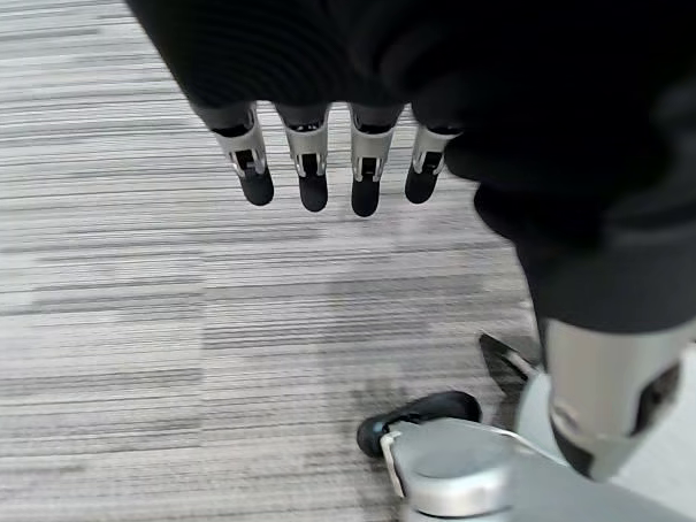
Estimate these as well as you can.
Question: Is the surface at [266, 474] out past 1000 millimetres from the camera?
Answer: no

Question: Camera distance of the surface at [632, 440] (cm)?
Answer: 6.0 centimetres

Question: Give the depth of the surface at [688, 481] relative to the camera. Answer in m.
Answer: 0.179 metres

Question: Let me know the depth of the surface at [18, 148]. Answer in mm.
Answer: 651 millimetres

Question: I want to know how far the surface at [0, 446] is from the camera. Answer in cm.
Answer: 50.9 centimetres

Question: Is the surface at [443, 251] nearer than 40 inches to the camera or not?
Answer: yes

